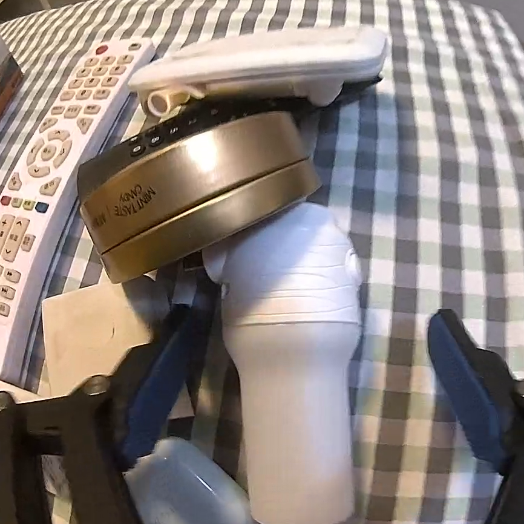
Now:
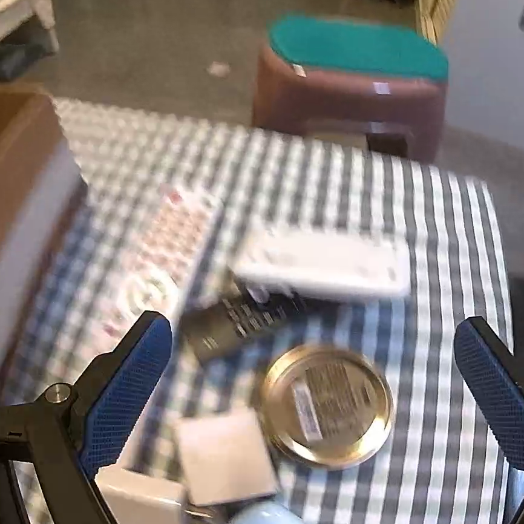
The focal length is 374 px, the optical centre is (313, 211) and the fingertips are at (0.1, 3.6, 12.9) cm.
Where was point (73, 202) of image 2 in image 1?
[4, 87]
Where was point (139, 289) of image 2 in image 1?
[42, 147]
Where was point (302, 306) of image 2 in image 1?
[225, 112]
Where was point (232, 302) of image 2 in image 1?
[140, 138]
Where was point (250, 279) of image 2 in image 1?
[148, 87]
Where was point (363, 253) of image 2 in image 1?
[311, 33]
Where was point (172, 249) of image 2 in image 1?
[86, 96]
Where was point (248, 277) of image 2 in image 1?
[145, 85]
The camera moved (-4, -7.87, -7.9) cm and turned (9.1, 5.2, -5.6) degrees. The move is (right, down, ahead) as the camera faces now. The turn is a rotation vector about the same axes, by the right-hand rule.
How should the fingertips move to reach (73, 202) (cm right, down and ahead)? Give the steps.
Match in image 1: (4, 87)
Lens distortion: too large to triangulate
Depth by eye ~ 26.6 cm
Right of the camera ~ -20.1 cm
Down from the camera ~ -0.8 cm
From the fingertips = (right, down, depth) - fingertips = (-20.1, -0.8, 26.6) - (0.1, 3.6, 12.9) = (-20.2, -4.4, 13.7) cm
Is that point where the fingertips would close? no
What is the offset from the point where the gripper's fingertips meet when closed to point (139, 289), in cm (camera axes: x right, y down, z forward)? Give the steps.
Match in image 1: (42, 147)
Lens distortion: too large to triangulate
Depth by eye ~ 23.2 cm
Right of the camera ~ -11.9 cm
Down from the camera ~ 5.3 cm
From the fingertips = (right, down, depth) - fingertips = (-11.9, 5.3, 23.2) - (0.1, 3.6, 12.9) = (-12.0, 1.7, 10.3) cm
Is that point where the fingertips would close? no
